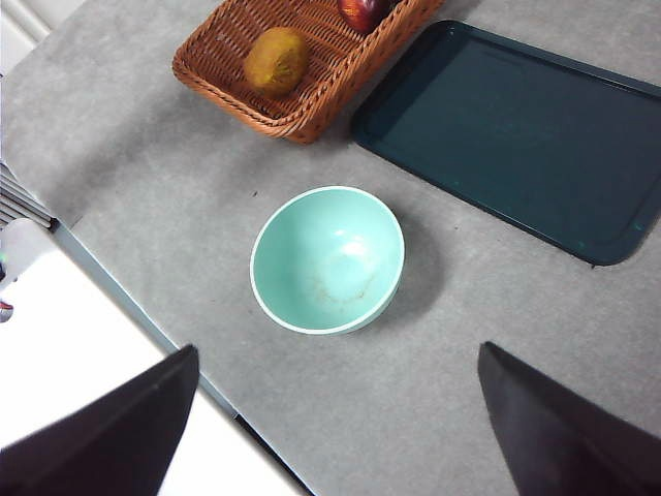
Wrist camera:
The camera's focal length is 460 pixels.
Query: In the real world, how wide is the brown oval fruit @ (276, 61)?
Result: Somewhere near 5.6cm.
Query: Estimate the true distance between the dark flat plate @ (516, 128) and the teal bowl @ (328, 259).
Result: Somewhere around 19.7cm.
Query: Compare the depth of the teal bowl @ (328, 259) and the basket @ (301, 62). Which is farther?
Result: The basket, it's more distant.
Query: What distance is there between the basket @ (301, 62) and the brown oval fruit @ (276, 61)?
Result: Roughly 2.6cm.
